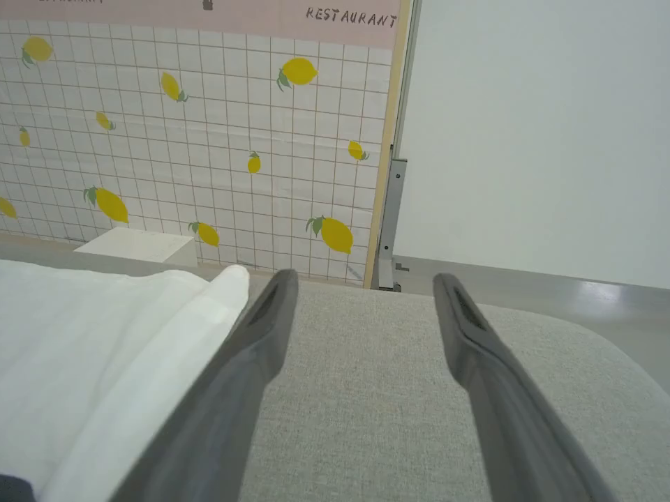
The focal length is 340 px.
The camera's distance to the point at (625, 24) comes out to 728mm.
The camera sees the point at (433, 156) at a depth of 929mm.
From the lens, the point at (475, 480) is about 190mm away.
Along the camera's viewing axis, the point at (583, 28) is 746mm out.
